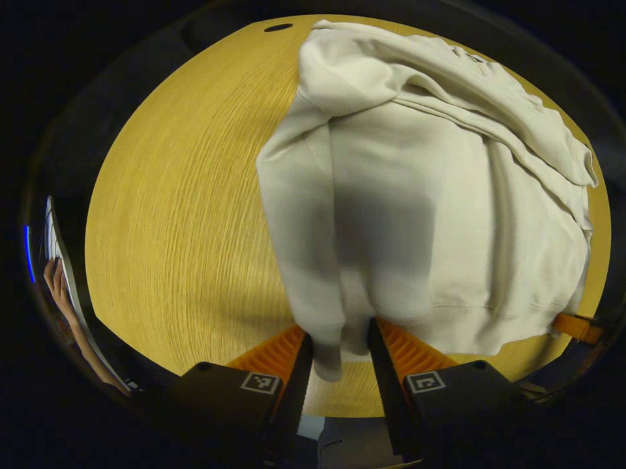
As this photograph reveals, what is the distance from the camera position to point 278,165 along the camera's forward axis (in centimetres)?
12.9

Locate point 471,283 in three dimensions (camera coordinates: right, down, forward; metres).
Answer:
(0.118, 0.042, 0.119)

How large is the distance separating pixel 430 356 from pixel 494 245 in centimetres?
11.4

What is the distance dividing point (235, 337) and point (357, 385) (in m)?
0.13

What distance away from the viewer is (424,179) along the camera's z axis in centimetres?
11.7

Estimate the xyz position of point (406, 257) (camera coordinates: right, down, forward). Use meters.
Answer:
(0.059, 0.017, 0.122)

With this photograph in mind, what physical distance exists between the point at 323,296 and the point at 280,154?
4.22 inches

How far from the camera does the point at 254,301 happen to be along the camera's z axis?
0.16 m

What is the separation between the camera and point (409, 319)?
12.1 cm

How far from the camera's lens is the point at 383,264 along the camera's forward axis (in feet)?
0.41

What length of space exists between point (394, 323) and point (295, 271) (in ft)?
0.26

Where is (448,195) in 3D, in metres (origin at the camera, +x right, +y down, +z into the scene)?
(0.092, -0.031, 0.119)

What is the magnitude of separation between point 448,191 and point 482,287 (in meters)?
0.09

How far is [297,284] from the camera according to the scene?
12.7 cm

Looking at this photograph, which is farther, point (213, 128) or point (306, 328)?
point (213, 128)

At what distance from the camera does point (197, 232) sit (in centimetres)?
16.4

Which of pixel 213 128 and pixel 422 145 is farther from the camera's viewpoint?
pixel 213 128

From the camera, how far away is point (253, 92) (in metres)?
0.16

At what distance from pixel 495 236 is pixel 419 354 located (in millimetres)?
121

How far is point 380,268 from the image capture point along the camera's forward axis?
126 mm
